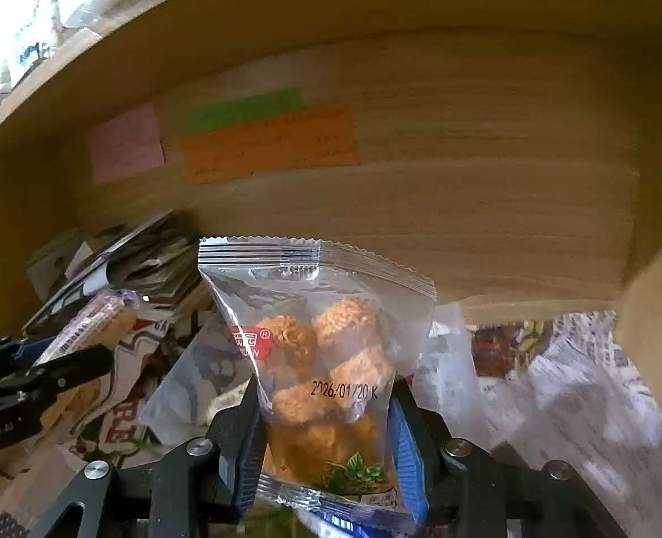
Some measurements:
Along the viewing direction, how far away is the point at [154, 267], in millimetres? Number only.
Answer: 341
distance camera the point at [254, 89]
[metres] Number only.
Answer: 0.326
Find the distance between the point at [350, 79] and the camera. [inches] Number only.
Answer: 11.9
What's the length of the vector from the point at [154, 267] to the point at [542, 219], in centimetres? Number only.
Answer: 41.3
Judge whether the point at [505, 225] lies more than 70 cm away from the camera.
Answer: No.
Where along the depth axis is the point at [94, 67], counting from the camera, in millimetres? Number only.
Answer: 166
